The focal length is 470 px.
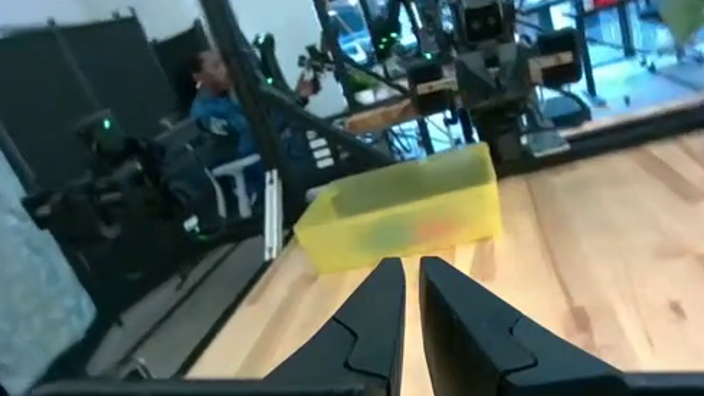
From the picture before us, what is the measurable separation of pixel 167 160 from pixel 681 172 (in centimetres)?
78.0

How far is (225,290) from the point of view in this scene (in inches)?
27.48

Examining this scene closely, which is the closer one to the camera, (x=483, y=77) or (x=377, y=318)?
(x=377, y=318)

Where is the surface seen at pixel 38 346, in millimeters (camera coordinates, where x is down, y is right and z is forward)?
(714, -1506, 2298)

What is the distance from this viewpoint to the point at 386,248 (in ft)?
1.864

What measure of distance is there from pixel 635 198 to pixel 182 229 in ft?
2.403

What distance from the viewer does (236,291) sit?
0.676m

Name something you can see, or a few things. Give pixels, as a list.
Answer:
- person (210, 105)

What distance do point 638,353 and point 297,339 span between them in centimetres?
30.4

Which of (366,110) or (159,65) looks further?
(159,65)

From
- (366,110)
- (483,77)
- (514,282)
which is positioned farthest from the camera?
(366,110)

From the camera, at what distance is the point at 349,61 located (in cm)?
193.4

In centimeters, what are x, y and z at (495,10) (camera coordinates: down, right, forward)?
(-20.5, 15.8, 50.5)

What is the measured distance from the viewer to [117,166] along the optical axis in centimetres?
80.0

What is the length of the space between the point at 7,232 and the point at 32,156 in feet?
1.363

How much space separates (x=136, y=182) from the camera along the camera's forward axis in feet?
2.703

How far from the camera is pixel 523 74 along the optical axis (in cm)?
49.6

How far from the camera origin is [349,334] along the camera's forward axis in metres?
0.069
